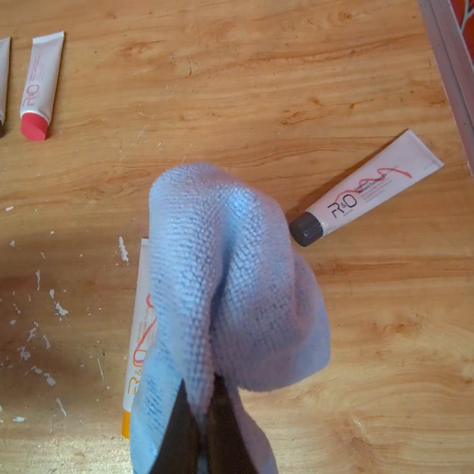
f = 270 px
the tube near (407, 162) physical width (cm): 3.8
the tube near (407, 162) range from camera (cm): 27.6
